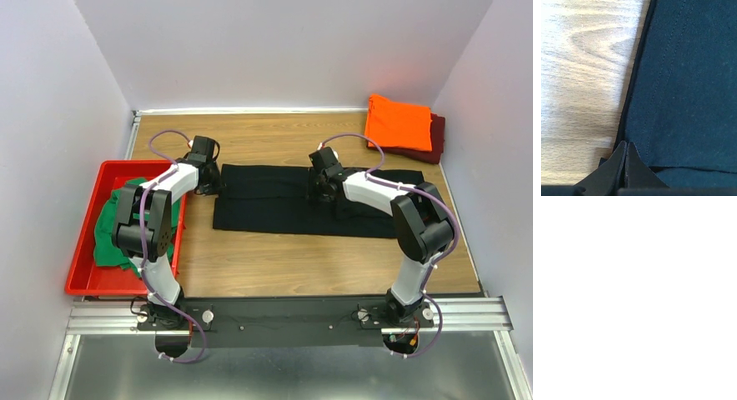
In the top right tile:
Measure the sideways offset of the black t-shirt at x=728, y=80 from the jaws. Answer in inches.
3 in to the right

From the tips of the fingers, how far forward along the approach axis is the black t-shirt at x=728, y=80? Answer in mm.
About 43 mm

